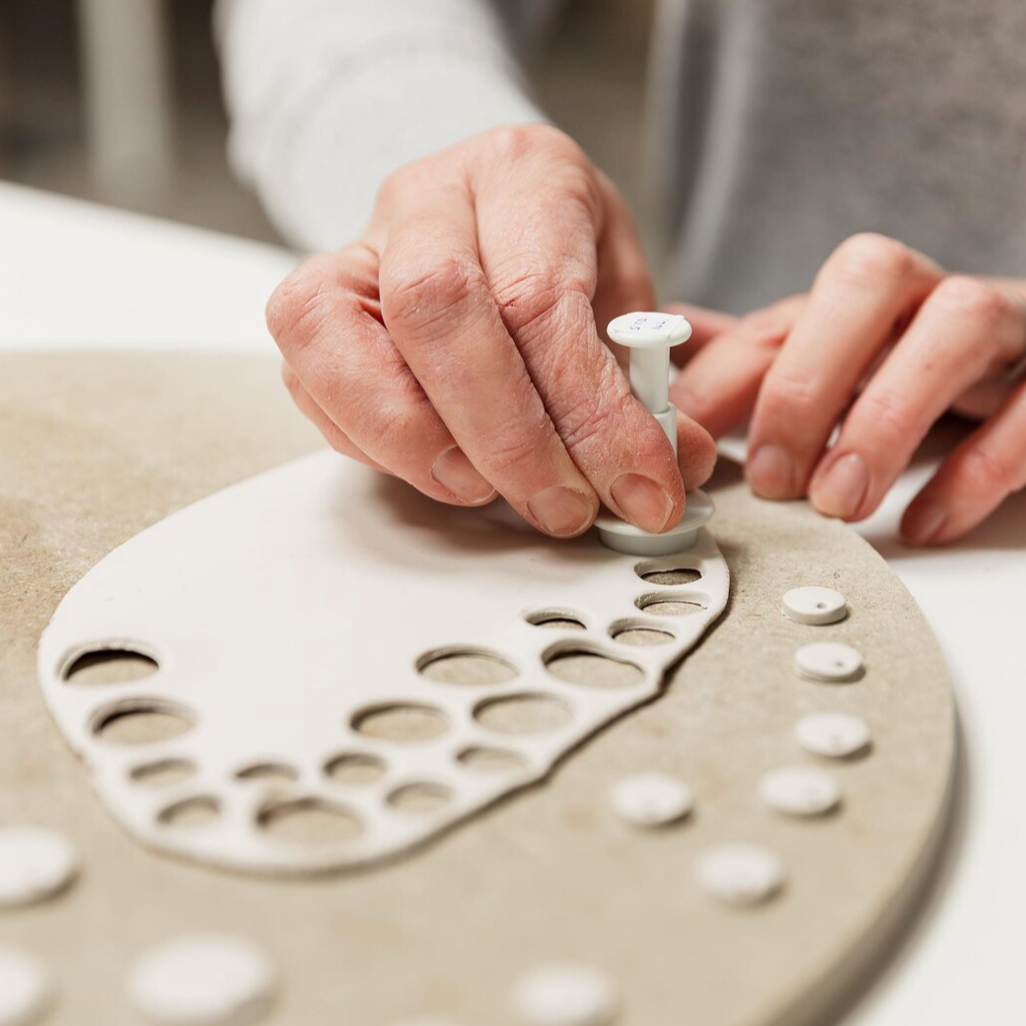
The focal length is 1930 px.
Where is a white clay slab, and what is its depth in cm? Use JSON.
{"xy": [352, 662], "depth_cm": 45.3}
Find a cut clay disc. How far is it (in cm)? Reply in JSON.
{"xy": [203, 982], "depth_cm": 36.7}
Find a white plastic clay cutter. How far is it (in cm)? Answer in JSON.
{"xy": [655, 400], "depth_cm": 50.3}
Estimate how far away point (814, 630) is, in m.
0.477
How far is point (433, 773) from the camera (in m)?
0.417
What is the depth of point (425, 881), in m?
0.394
